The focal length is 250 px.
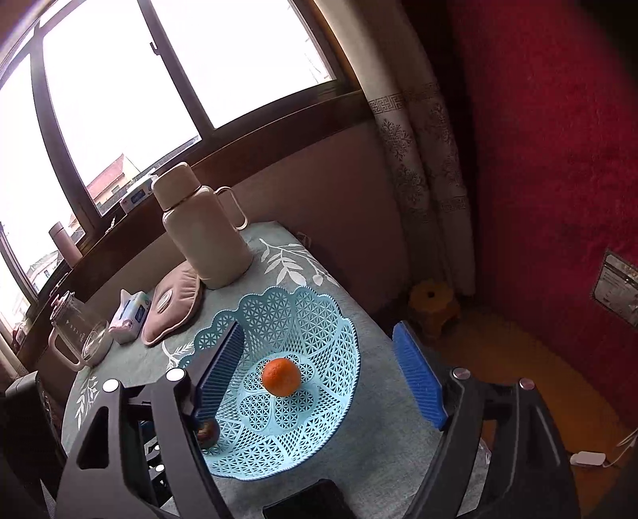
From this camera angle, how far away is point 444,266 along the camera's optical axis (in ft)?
2.93

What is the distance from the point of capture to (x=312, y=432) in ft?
0.58

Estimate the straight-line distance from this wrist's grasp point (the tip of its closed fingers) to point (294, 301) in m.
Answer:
0.15

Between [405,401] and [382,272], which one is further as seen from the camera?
[382,272]

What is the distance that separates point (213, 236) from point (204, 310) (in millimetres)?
136

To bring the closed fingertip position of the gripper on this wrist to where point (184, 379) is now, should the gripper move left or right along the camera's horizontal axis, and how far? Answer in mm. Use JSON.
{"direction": "left", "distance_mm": 47}

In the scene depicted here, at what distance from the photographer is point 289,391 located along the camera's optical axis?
0.696 ft

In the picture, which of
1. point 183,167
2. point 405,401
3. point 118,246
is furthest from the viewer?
point 118,246

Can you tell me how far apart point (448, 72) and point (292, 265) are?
79.9 centimetres

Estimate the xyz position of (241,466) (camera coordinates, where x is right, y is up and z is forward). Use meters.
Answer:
(-0.064, -0.175, 0.148)

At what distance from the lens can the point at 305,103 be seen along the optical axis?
0.73m

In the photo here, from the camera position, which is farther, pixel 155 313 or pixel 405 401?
pixel 155 313

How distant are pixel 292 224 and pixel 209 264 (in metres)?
0.38

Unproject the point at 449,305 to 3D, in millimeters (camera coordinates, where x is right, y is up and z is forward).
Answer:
(534, -176, 870)

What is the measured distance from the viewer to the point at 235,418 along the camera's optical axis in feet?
0.73

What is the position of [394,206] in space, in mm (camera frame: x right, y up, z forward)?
(309, 218, 914)

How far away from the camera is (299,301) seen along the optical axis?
0.902 feet

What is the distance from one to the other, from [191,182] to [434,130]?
0.70 m

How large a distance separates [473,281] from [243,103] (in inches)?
43.80

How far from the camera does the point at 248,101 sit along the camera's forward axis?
2.216 ft

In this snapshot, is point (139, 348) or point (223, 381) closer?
point (223, 381)

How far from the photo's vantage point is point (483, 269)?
83.6 cm

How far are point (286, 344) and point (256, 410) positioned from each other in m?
0.09

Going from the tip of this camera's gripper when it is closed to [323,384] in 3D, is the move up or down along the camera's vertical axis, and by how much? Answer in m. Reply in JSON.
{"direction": "down", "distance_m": 0.086}

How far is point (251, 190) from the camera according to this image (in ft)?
2.24

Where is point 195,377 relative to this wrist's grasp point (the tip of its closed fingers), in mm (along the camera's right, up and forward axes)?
(-45, -6, -55)

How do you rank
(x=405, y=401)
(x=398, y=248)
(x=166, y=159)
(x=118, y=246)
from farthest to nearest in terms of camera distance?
1. (x=398, y=248)
2. (x=166, y=159)
3. (x=118, y=246)
4. (x=405, y=401)
